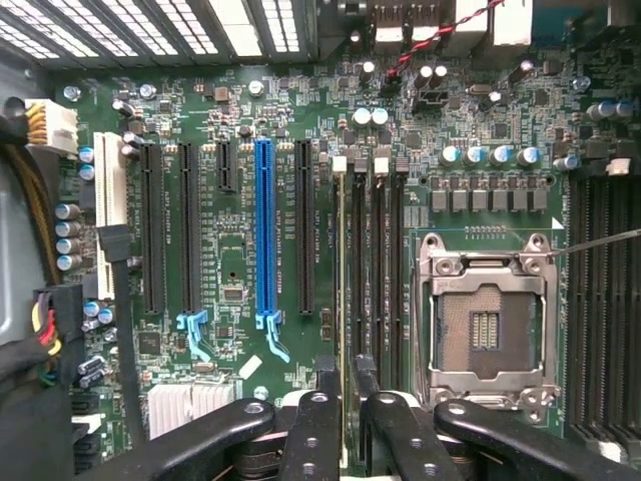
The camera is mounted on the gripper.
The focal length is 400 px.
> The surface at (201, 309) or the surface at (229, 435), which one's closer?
The surface at (229, 435)
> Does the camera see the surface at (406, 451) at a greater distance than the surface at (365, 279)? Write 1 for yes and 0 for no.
0
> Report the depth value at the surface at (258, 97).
21.2 centimetres
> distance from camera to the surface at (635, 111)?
20.7 centimetres
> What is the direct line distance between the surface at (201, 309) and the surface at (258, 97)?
11.9 centimetres
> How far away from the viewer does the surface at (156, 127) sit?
21.3 centimetres
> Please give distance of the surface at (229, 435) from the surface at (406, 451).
3.9 centimetres
